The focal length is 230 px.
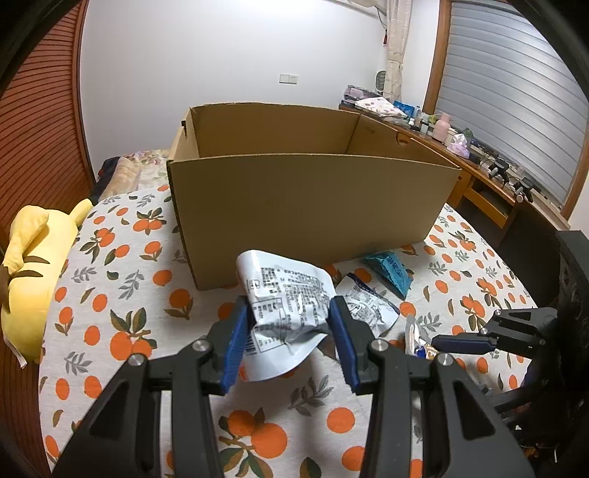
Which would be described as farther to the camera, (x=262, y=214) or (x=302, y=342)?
(x=262, y=214)

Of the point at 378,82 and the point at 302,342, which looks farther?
the point at 378,82

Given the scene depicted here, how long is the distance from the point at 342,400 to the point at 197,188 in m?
0.177

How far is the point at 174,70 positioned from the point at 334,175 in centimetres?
202.0

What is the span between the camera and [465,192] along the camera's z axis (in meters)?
1.062

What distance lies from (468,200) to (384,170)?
59.38 inches

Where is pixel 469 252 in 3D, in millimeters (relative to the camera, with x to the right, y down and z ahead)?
(302, 13, 298)

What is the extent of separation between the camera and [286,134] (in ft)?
1.150

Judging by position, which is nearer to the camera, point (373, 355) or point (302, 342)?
point (373, 355)

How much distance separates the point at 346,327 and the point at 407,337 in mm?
108

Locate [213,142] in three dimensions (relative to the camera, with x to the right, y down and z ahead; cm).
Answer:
(-12.4, -15.9, 31.3)

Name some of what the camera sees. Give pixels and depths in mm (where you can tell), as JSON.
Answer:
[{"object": "crumpled silver pouch", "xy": [284, 294], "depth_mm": 111}, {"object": "yellow plush toy", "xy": [30, 265]}, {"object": "open cardboard box", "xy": [313, 206], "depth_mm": 169}, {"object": "cluttered wooden desk", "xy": [479, 158]}]

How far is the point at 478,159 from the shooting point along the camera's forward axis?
113.6cm

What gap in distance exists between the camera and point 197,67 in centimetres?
131.9

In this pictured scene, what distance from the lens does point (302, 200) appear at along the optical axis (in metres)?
0.161

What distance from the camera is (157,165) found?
95.3 centimetres

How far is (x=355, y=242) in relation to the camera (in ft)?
0.745

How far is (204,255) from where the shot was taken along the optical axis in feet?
0.542
